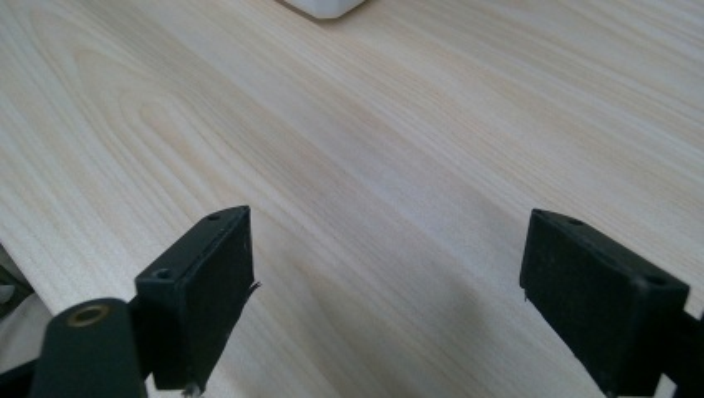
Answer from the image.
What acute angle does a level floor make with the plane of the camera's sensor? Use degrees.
25
